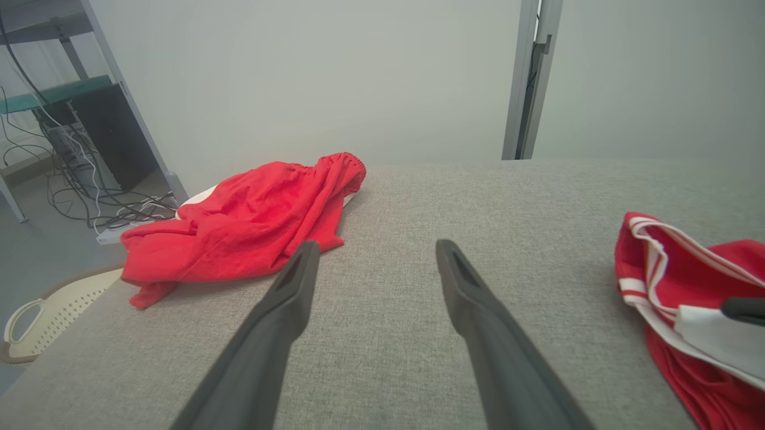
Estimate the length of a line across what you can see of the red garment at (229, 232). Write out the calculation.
Real span ~ 22.4 cm
Edges: (123, 271), (360, 185)
Span in pixels = sqrt((360 - 123)**2 + (271 - 185)**2) = 252 px
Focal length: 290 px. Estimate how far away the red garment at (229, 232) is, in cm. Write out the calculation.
Distance from the camera = focal length * real span / span in pixels = 290 * 22.4 / 252 = 25.8 cm
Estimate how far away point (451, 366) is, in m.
0.172
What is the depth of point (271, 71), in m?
0.660
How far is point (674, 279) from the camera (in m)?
0.175
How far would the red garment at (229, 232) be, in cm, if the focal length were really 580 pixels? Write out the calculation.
Distance from the camera = focal length * real span / span in pixels = 580 * 22.4 / 252 = 51.6 cm
